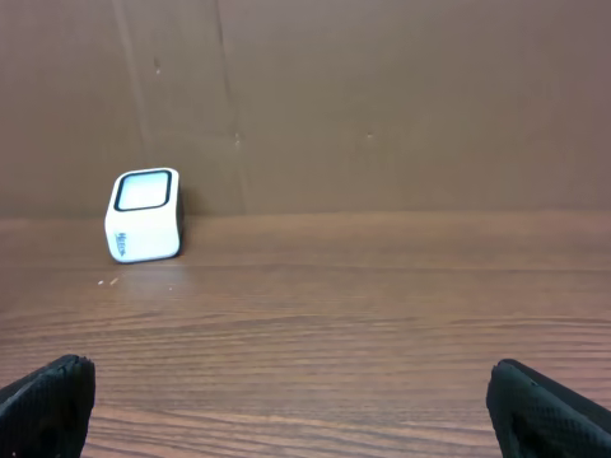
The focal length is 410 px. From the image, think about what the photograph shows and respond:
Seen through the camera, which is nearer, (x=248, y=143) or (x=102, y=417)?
(x=102, y=417)

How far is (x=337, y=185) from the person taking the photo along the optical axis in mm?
616

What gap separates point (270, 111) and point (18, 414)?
547mm

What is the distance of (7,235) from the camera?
0.636 metres

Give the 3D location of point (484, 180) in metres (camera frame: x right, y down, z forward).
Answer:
(0.252, -0.069, 0.589)

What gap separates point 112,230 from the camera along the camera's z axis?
0.504m

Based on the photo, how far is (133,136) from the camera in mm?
619

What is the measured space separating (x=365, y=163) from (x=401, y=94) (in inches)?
4.10

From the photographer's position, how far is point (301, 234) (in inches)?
22.48

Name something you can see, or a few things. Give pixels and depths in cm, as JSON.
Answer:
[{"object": "brown wall", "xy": [399, 103], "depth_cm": 55.7}, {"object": "scanner", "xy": [147, 213], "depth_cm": 51.1}]

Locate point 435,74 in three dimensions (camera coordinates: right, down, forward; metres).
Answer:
(0.168, -0.200, 0.536)

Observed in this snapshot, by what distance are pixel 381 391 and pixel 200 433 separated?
0.138 metres

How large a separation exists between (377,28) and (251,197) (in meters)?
0.295

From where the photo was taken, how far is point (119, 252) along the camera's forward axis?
0.516 m

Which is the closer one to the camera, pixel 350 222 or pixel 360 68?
pixel 360 68

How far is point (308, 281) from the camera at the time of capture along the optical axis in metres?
0.466

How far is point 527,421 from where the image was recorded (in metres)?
0.081

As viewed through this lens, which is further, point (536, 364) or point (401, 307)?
point (401, 307)
